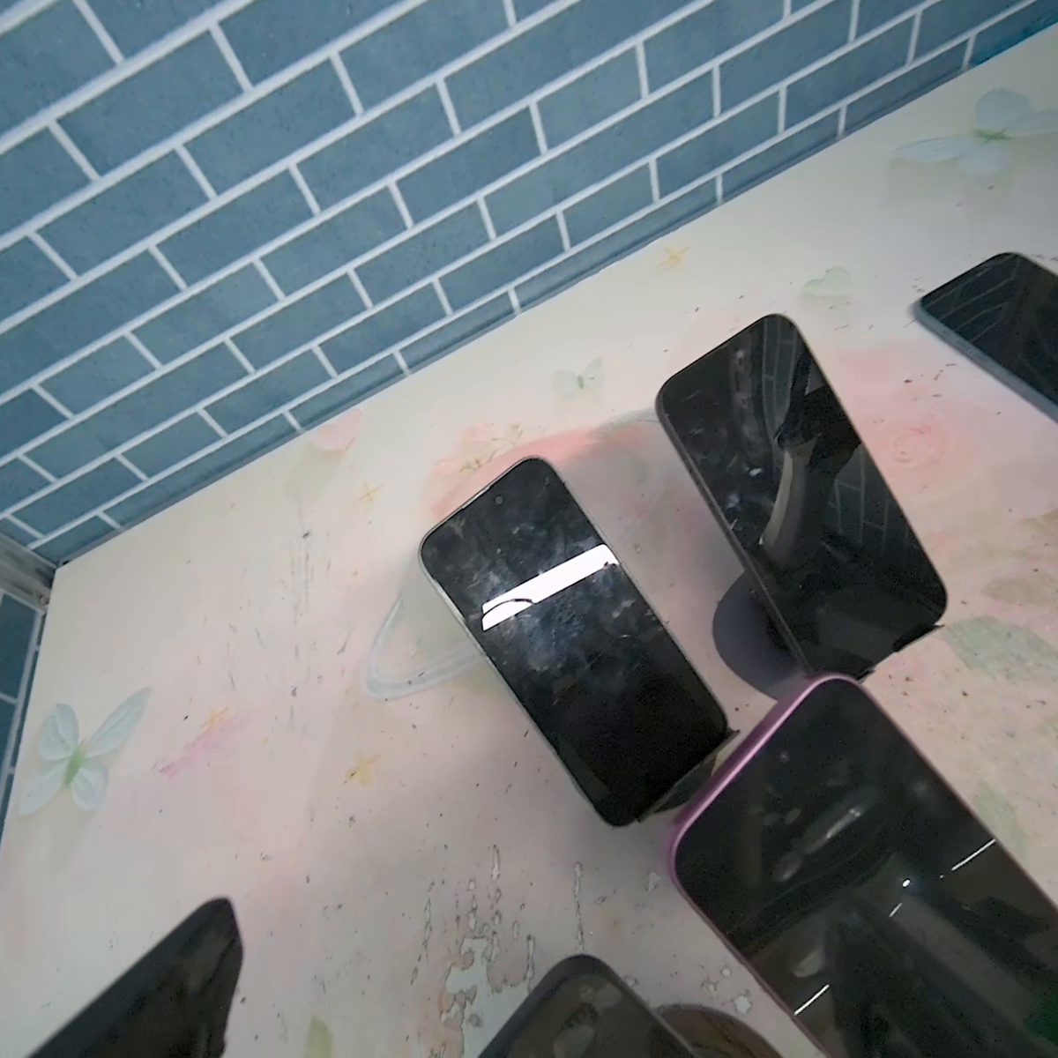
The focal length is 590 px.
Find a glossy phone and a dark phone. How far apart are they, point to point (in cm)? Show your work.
Glossy phone: at (753, 416), depth ~ 26.1 cm
Dark phone: at (547, 600), depth ~ 25.8 cm
Difference in the image plane ~ 11.9 cm
Depth difference = 26.1 - 25.8 = 0.3 cm
Straight-line distance = sqrt(difference in the image plane**2 + depth difference**2) = sqrt(11.9**2 + 0.3**2) = 11.9 cm
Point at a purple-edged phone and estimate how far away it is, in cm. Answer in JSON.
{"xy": [841, 868], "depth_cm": 15.6}
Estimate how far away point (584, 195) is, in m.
0.54
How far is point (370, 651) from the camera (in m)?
0.42
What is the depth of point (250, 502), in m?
0.55
